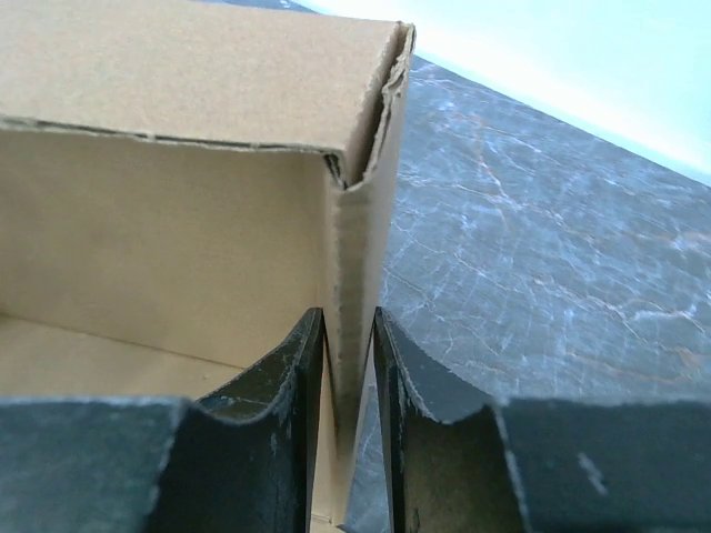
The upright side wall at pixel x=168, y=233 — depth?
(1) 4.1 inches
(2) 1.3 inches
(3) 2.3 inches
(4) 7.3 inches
4
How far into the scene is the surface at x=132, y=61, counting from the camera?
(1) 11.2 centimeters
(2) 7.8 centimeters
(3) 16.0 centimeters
1
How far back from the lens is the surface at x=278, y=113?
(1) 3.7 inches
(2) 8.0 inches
1
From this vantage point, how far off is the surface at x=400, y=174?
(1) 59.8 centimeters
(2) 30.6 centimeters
2
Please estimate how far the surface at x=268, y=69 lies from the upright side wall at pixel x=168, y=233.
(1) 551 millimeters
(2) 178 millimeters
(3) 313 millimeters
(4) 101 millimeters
4
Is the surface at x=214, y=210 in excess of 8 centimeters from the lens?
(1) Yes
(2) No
1
